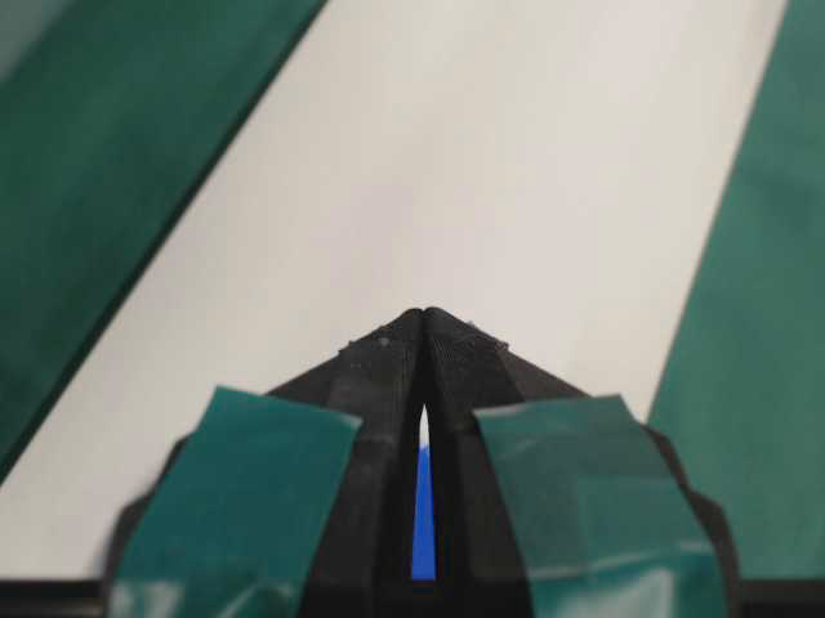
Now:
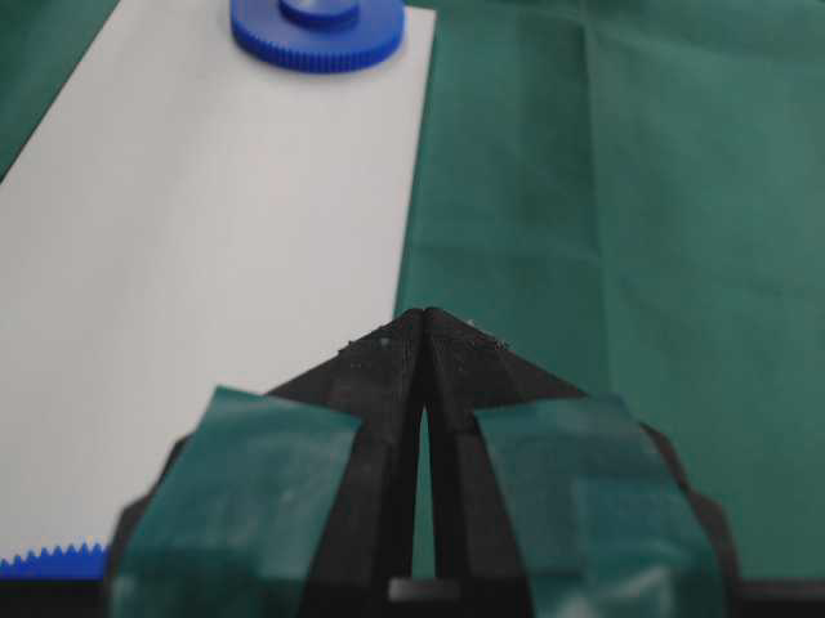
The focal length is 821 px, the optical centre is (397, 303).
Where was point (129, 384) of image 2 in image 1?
[438, 272]
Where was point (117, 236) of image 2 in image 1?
[444, 100]
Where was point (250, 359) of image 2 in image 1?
[560, 275]
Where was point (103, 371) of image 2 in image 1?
[415, 252]
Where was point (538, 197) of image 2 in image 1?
out of view
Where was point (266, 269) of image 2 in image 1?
[590, 175]
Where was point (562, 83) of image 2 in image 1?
out of view
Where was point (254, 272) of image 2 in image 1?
[577, 175]
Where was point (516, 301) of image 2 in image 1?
out of view
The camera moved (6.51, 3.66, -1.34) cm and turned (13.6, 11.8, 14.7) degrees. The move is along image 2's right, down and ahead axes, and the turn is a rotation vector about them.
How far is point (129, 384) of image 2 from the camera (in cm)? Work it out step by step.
In image 1: (438, 272)
Lens distortion: small
Without the rotation = (438, 272) rotated by (-13.6, -11.8, -14.7) degrees = (284, 481)
Shift in x = 284 - 129 = 155 px
Pixels from centre = 284 - 397 = -113 px
Depth = (focal length × move right - pixels from centre × move ahead) / shift = (821 × 6.51 - (-113) × (-1.34)) / 155 = (5344.71 - 151.42) / 155 = 5193.29 / 155 = 33.5 cm
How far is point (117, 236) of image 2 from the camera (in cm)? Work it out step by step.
In image 1: (444, 100)
Lens distortion: small
Without the rotation = (444, 100) rotated by (-13.6, -11.8, -14.7) degrees = (248, 312)
Shift in x = 248 - 117 = 131 px
Pixels from centre = 248 - 397 = -149 px
Depth = (focal length × move right - pixels from centre × move ahead) / shift = (821 × 6.51 - (-149) × (-1.34)) / 131 = (5344.71 - 199.66) / 131 = 5145.05 / 131 = 39.3 cm
